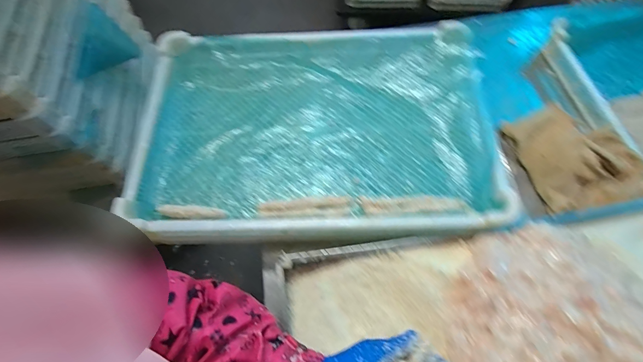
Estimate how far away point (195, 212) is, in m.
0.496
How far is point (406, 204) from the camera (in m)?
0.476
